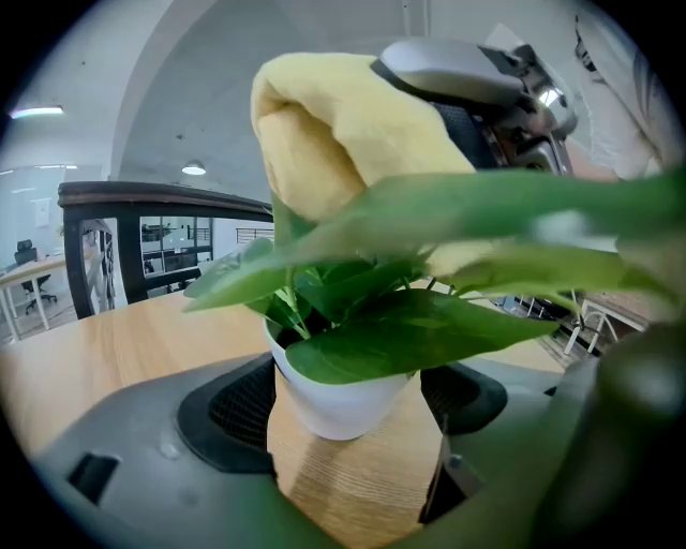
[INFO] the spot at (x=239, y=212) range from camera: 49.3 cm
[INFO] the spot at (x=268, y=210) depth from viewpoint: 60.4 cm
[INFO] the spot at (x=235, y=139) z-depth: 300.2 cm
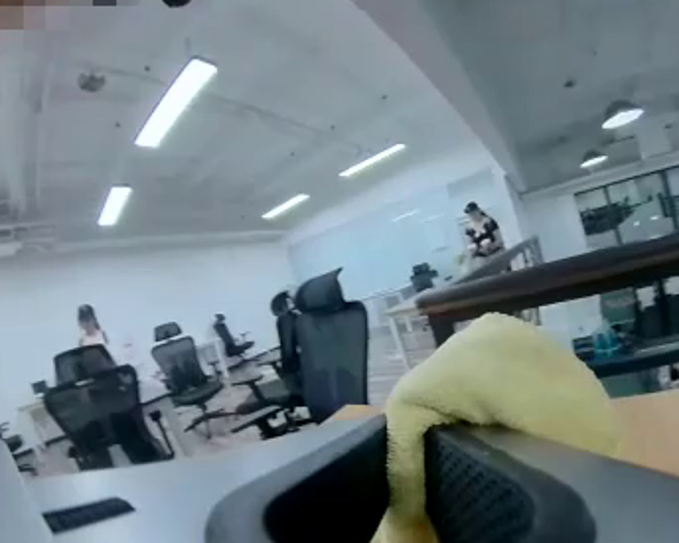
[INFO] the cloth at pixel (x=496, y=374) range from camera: 8.9 cm
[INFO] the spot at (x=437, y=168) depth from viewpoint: 490.3 cm
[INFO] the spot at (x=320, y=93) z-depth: 367.6 cm
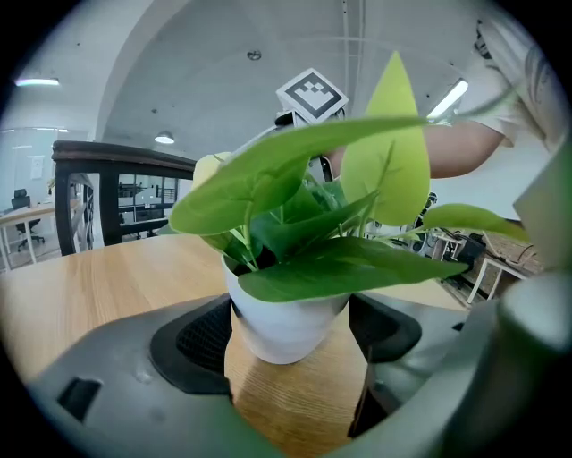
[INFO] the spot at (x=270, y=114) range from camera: 329.4 cm
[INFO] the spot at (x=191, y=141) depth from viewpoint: 441.5 cm
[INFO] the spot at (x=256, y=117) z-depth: 344.7 cm
